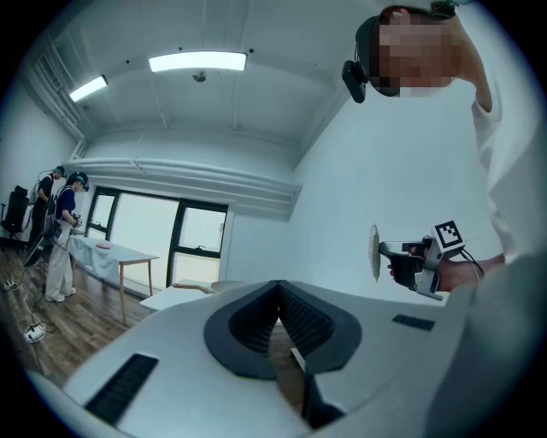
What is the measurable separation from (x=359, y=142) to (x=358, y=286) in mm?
1054

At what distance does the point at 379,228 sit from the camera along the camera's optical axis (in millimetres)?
630

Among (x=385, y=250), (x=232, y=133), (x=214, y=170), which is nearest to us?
(x=385, y=250)

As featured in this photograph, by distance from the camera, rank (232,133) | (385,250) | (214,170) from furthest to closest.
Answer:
(232,133)
(214,170)
(385,250)

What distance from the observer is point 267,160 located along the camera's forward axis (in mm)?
2218

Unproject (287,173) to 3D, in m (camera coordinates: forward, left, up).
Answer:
(2.268, -0.221, 0.810)

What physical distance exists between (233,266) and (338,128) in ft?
7.281

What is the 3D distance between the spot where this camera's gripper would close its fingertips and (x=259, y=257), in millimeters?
1949

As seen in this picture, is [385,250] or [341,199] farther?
[341,199]

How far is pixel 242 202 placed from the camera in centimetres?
207.2

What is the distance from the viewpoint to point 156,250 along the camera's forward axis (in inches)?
68.84

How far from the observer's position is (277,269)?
6.497 ft

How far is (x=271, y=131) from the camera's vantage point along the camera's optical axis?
7.481 feet

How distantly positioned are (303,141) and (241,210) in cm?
175.5

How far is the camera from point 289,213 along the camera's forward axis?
222.6 cm

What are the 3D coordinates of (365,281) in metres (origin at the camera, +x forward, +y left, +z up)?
(0.652, -0.553, -0.395)

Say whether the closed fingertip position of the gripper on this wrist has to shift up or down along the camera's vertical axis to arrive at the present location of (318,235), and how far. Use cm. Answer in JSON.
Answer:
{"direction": "down", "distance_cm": 13.0}

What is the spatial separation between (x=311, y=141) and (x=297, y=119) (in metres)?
0.679

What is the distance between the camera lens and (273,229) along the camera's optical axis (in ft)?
6.900

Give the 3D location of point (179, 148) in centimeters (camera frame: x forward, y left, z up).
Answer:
(182.1, 169.2, 123.0)

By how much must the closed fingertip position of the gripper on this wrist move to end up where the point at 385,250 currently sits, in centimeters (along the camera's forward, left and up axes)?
(13.5, -24.9, -2.3)

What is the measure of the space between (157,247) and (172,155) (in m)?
1.629

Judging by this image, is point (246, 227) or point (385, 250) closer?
point (385, 250)

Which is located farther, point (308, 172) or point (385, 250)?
point (308, 172)

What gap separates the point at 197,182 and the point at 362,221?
2.249 meters

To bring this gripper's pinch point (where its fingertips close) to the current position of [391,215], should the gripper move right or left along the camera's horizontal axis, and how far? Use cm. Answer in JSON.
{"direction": "right", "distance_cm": 62.6}

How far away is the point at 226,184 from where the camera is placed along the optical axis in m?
1.939
